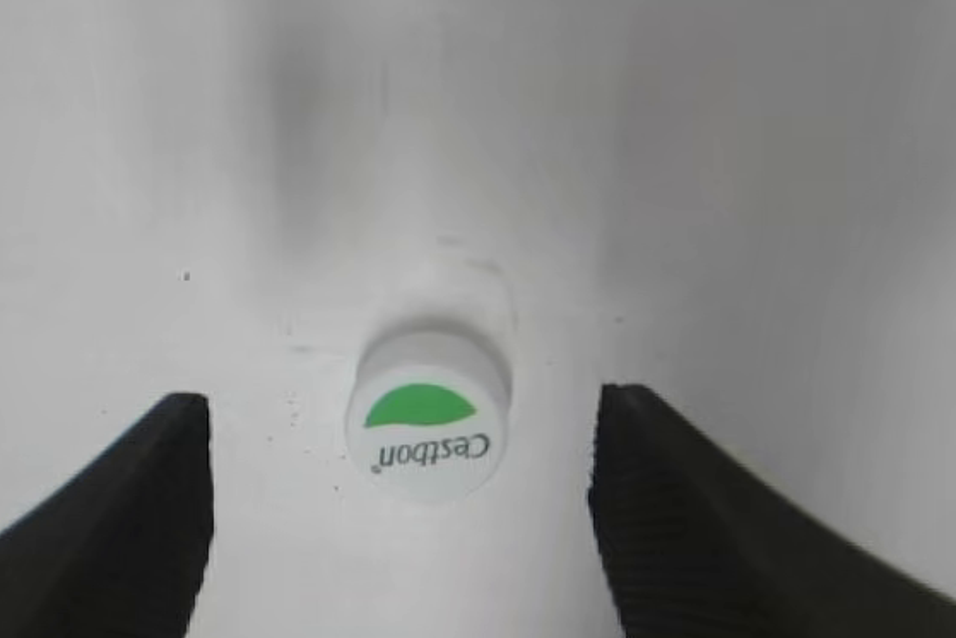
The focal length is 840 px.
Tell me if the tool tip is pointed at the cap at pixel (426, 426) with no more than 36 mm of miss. Yes.
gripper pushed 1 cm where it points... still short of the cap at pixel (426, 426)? Yes.
